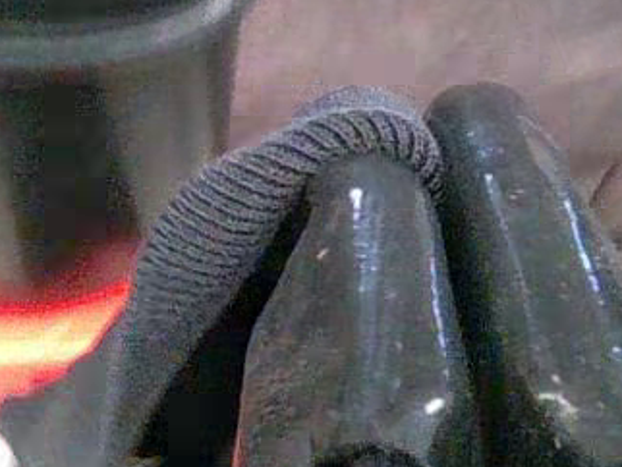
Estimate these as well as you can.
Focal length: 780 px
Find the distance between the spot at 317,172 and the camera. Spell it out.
eight centimetres

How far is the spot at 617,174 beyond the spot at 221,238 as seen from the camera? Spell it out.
eighty centimetres

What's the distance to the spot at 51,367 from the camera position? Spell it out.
forty-three centimetres

